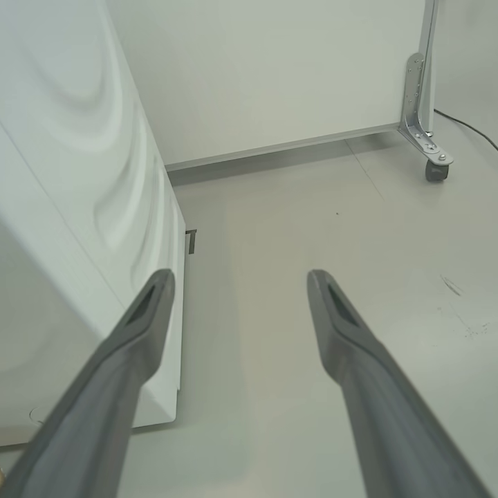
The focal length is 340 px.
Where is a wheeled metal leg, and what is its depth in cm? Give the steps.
Pixel: (413, 132)
Opposite edges: (405, 73), (436, 181)
Size in pixels = √((436 − 405)² + (181 − 73)²) = 112 px
Real size ≈ 26.2 cm
Depth = focal length × real size / size in pixels = 340 × 26.2 / 112 = 79.5 cm
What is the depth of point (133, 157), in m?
0.53
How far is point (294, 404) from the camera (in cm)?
50.2
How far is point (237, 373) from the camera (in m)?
0.56
